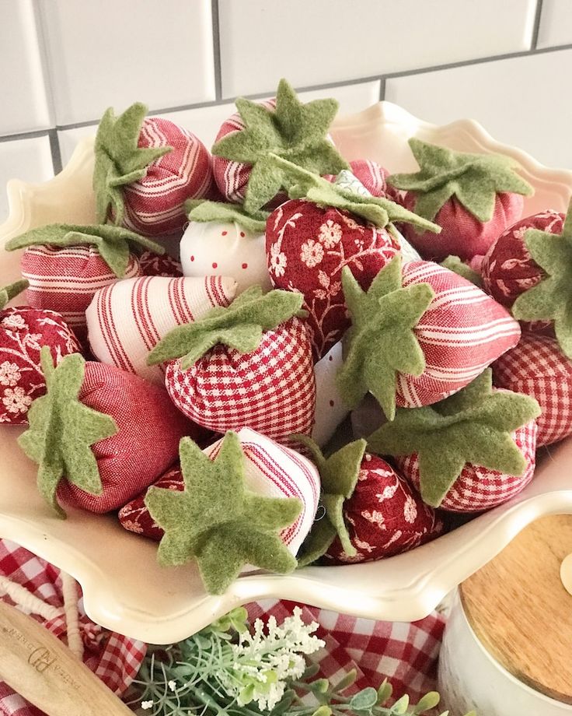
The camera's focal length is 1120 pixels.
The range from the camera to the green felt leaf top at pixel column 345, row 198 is 0.420 meters.
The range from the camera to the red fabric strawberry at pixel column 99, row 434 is 0.392 meters.
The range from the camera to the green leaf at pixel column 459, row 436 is 0.402 meters.
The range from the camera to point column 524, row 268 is 0.425 meters.
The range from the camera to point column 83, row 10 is 0.541 meters.
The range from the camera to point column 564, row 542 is 0.473 meters.
